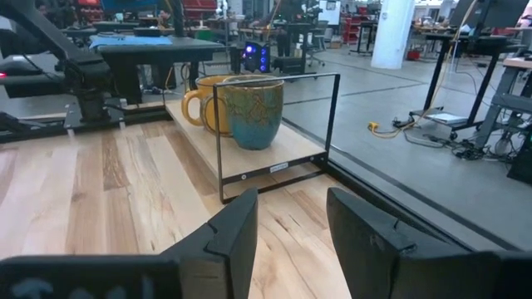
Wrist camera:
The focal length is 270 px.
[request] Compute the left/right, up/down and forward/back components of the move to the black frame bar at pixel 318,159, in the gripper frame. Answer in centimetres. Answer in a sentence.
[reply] Go 8.6 cm right, 13.6 cm down and 37.3 cm forward.
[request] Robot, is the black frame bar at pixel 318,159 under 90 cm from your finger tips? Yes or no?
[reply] yes
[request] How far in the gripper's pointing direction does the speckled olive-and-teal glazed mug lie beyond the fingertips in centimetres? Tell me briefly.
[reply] Roughly 32.4 cm ahead of the tips.
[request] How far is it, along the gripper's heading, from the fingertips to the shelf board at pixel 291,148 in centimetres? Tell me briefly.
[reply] About 36.4 cm, forward only.
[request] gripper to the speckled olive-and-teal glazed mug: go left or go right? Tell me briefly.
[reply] From what I can see, left.
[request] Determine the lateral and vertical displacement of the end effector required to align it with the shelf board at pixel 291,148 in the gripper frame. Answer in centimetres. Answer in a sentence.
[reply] The sideways and vertical offset from the gripper's axis to the shelf board at pixel 291,148 is 3.3 cm right and 11.2 cm down.
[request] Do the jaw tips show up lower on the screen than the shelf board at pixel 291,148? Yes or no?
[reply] Yes.
